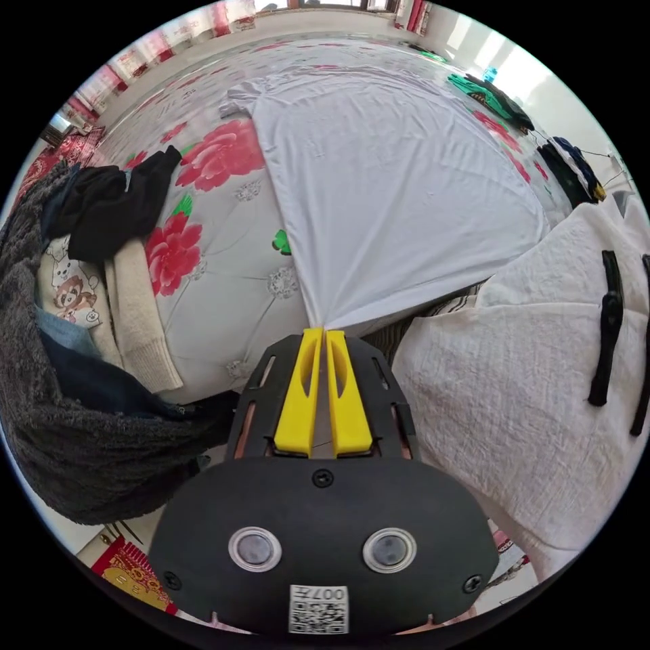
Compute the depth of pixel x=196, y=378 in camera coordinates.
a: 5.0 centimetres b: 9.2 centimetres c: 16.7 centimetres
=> c
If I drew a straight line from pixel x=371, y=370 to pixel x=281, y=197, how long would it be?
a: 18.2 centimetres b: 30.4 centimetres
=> a
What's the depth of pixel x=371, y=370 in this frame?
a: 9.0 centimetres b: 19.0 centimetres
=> a
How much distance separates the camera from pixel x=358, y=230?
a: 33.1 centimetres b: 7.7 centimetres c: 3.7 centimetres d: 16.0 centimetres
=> d
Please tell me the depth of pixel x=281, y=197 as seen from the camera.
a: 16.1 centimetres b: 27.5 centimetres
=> a
